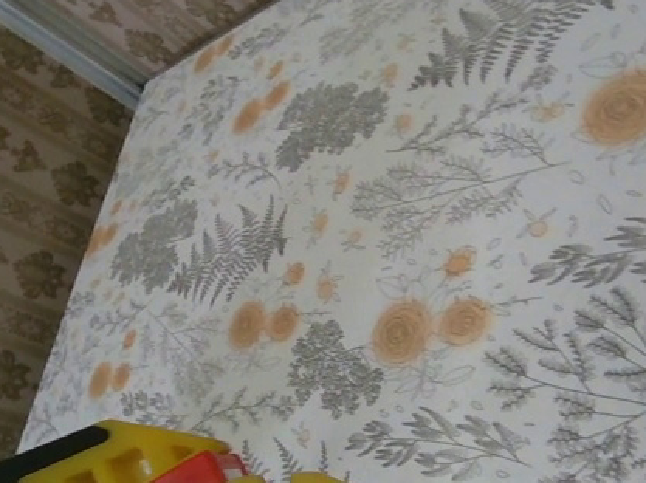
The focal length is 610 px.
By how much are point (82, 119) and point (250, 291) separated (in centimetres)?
52.3

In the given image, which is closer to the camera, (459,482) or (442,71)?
(459,482)

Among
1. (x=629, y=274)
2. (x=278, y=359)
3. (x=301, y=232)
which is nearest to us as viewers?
(x=629, y=274)

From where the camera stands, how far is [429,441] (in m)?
0.33

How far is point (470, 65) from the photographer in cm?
43.3

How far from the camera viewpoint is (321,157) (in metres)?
0.50

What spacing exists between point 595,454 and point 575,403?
0.081 ft

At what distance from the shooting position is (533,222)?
34.5 cm

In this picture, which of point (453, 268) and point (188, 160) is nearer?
point (453, 268)

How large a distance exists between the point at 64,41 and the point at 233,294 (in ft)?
1.78

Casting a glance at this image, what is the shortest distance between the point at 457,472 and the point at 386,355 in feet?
0.28

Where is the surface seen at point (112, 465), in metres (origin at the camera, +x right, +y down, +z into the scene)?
(-0.058, 0.062, 0.159)

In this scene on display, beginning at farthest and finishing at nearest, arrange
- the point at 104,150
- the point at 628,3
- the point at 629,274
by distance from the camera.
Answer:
the point at 104,150 > the point at 628,3 > the point at 629,274

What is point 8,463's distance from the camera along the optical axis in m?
0.15

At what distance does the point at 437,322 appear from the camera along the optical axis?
1.169 ft

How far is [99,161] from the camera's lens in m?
0.88

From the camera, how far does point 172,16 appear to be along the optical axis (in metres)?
0.79

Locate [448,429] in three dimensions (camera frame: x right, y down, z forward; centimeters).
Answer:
(6.6, 10.0, 32.2)

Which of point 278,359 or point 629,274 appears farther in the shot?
point 278,359

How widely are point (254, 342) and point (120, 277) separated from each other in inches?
10.52

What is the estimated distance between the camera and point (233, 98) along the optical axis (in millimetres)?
651

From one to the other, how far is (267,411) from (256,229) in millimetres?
166

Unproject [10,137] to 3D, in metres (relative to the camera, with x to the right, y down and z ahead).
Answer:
(-0.417, -0.140, 0.780)
